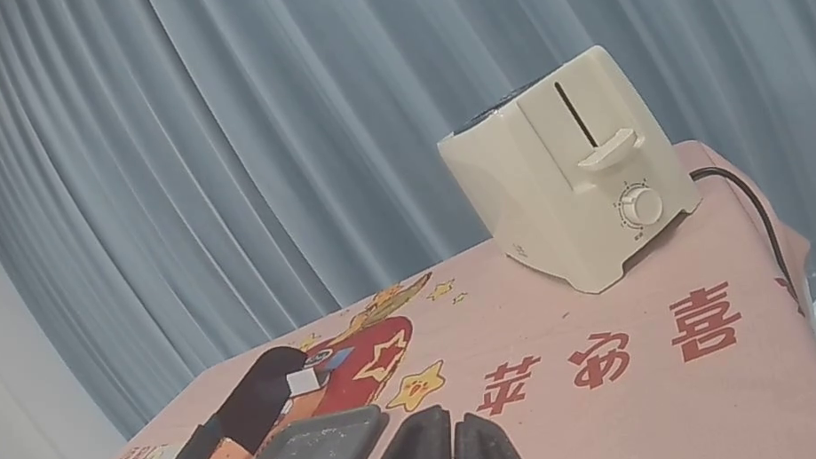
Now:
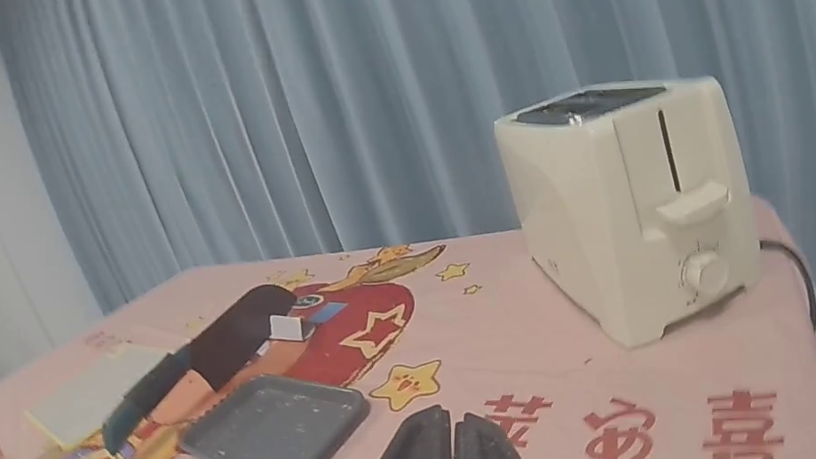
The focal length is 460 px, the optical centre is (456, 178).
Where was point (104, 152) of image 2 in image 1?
[95, 285]
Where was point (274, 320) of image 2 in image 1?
[291, 378]
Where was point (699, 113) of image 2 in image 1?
[591, 74]
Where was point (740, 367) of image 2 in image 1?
[693, 273]
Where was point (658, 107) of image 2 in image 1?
[553, 81]
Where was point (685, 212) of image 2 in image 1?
[601, 158]
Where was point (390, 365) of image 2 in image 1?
[400, 379]
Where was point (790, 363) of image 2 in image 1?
[736, 256]
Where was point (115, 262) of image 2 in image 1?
[128, 389]
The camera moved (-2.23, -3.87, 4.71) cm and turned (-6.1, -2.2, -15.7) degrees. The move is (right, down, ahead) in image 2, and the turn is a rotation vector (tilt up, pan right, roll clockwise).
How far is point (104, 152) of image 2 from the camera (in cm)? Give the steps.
Same point in image 1: (95, 285)
Lens distortion: too large to triangulate
Depth by eye ≈ 201.3 cm
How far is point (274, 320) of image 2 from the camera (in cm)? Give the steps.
Same point in image 1: (291, 378)
Lens distortion: too large to triangulate
Depth by eye ≈ 50.0 cm
